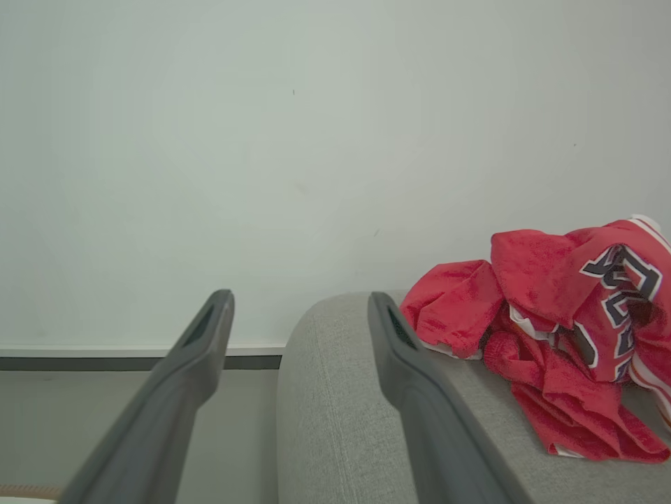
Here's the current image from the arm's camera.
Which is nearer to the camera, would you say: the point at (158, 20) or the point at (6, 310)? Tell me briefly.
Should be the point at (158, 20).
Range to the point at (52, 173)? I need it in inches. Round it. Answer in a sentence.
It's about 22 inches away.
Out of the point at (237, 344) and the point at (179, 400), which one is the farther away? Tell me briefly.
The point at (237, 344), by depth.
From where this photo was taken, how far away is the point at (67, 447)? I need it in inches. Round it. Tell me briefly.
Roughly 21 inches.
What's the distance to the point at (65, 367) from the camera position? I need it in inches. Round it. Answer in a sentence.
Its depth is about 27 inches.
